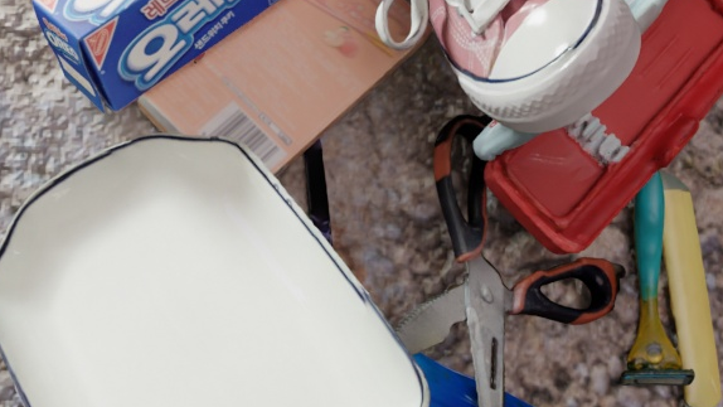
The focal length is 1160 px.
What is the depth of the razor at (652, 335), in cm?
69.5
